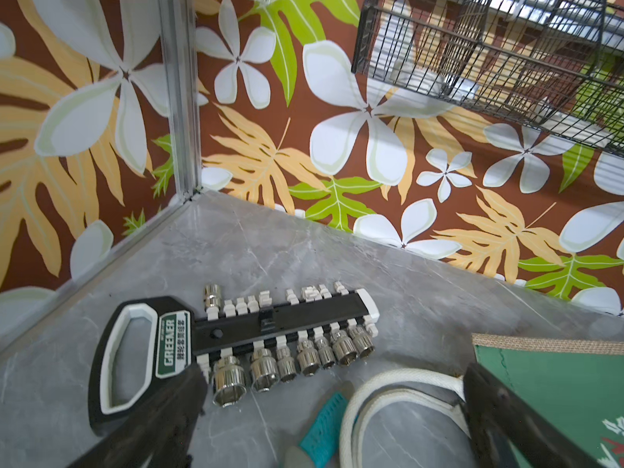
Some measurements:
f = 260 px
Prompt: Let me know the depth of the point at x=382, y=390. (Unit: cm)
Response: Roughly 30.6 centimetres.

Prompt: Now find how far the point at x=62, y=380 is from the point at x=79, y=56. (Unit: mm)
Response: Roughly 322 millimetres.

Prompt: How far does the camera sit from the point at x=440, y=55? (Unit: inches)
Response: Roughly 14.4 inches.

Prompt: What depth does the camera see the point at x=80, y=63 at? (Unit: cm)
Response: Roughly 32.0 centimetres.

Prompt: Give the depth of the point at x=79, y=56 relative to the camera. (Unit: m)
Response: Roughly 0.317 metres.

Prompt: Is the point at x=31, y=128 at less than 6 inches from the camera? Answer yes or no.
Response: No.

